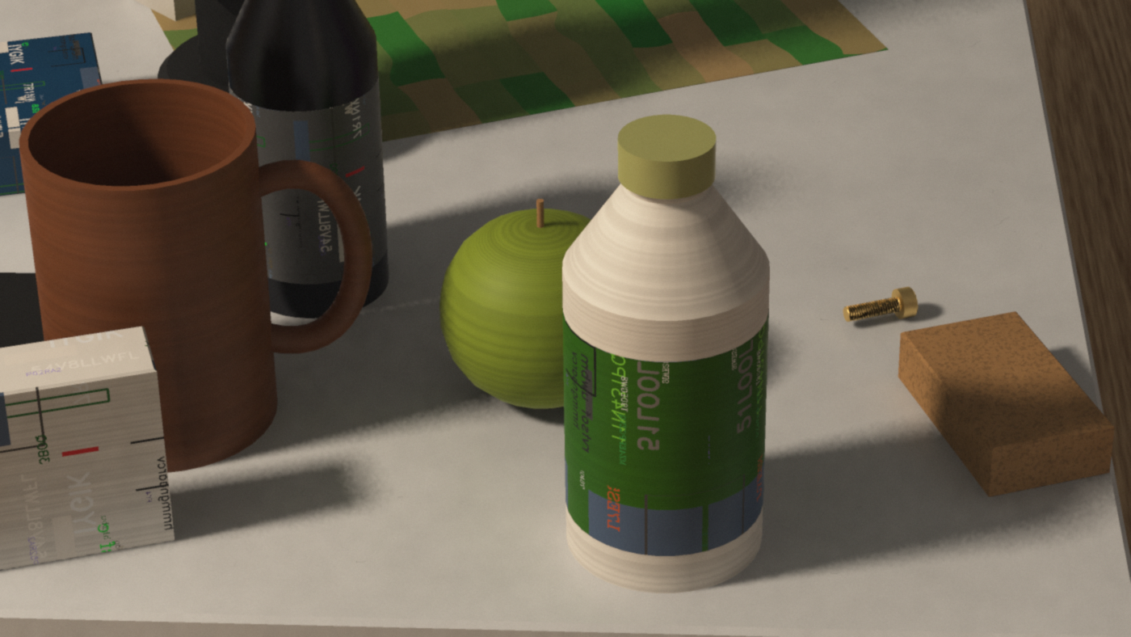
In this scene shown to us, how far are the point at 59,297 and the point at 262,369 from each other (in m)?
0.077

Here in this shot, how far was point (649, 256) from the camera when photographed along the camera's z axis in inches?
34.03

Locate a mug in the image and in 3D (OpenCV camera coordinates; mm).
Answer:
[177,248], at (-127, -23, 935)

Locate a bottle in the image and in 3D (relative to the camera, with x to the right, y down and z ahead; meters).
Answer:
[665, 371], at (0.031, 0.016, 0.873)

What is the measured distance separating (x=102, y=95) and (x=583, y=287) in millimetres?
208

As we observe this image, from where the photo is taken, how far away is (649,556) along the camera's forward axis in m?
0.911

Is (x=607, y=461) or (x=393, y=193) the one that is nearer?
(x=607, y=461)

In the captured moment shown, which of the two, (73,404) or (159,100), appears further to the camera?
(159,100)

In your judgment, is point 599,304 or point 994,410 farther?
point 994,410

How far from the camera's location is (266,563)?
934 millimetres

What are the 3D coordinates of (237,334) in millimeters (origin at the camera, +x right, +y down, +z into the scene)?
(-111, 5, 967)

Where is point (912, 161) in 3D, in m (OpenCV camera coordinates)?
(0.141, -0.064, 1.159)

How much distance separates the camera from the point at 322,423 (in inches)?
39.49

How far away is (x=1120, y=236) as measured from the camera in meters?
2.667

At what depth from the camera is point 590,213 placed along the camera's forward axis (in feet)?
3.695

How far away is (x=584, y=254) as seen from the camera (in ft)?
2.886

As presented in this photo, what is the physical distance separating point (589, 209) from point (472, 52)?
0.147 meters

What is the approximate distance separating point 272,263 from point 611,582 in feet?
0.686

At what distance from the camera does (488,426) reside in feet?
3.283
